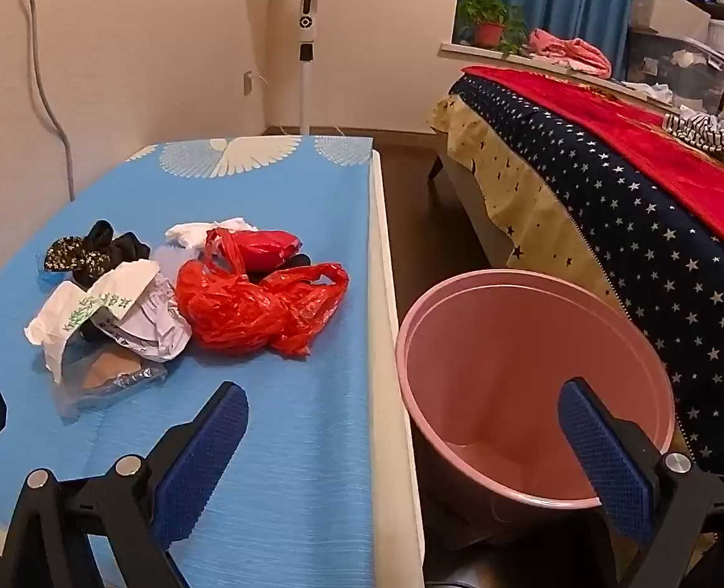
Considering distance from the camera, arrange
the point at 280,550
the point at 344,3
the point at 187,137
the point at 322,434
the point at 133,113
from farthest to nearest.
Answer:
the point at 344,3 → the point at 187,137 → the point at 133,113 → the point at 322,434 → the point at 280,550

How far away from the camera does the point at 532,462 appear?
0.444 metres

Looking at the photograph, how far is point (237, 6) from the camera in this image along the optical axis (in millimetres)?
929

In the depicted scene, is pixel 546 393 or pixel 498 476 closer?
pixel 546 393

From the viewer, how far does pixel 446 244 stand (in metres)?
1.065

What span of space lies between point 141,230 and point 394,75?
138.1 cm

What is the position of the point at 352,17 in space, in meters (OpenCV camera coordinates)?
(-0.071, -1.112, 1.241)

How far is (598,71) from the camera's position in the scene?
130.9cm

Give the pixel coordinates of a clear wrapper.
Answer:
[106,376]

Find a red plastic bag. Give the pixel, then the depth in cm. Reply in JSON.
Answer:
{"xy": [254, 308], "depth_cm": 25.4}

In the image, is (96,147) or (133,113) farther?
(133,113)

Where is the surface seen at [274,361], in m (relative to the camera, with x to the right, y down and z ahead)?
(-0.063, 0.048, 0.265)

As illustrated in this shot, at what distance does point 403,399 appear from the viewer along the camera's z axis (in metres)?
0.245

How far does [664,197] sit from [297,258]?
14.14 inches

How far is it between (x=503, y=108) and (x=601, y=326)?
0.509m

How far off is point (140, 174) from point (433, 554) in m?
0.700

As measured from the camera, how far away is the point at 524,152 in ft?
1.796

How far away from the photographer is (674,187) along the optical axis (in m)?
0.273

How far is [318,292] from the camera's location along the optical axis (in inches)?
11.09

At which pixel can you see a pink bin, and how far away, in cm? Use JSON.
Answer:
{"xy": [533, 376], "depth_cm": 40.8}
